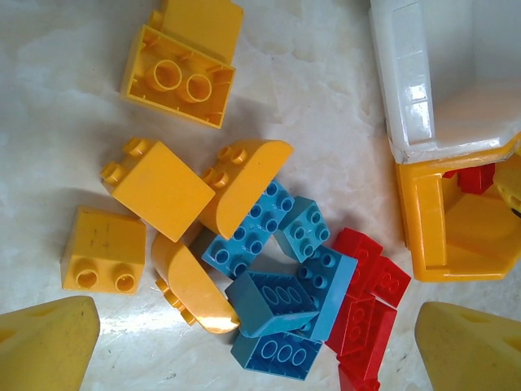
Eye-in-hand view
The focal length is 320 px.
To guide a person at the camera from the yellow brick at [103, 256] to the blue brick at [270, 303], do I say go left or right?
right
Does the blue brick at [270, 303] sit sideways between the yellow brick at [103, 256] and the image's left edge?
no
